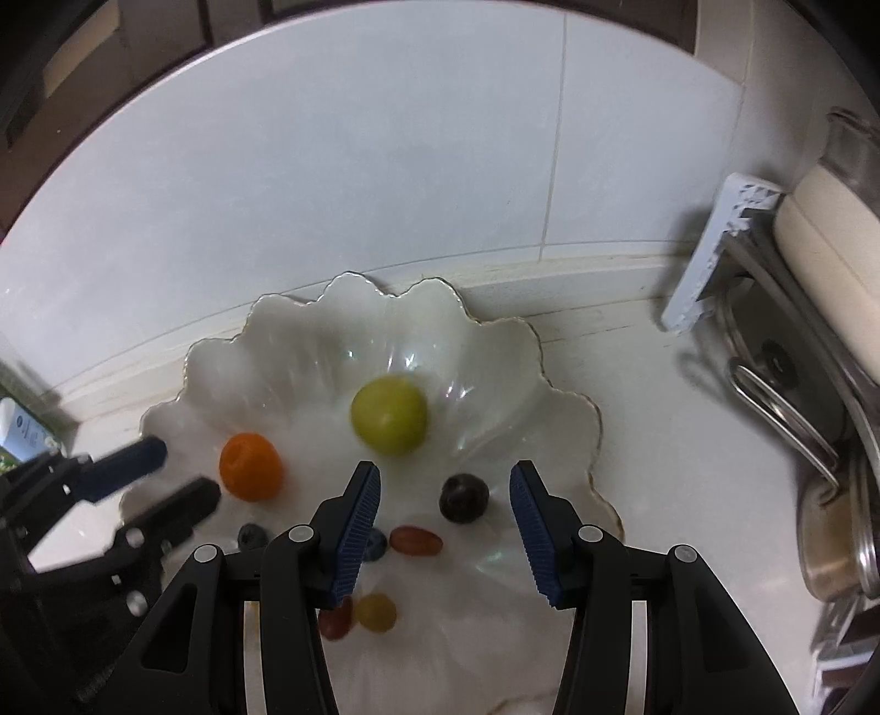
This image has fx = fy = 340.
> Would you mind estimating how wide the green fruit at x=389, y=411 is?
approx. 5.0 centimetres
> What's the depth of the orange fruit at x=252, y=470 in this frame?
approx. 17.9 centimetres
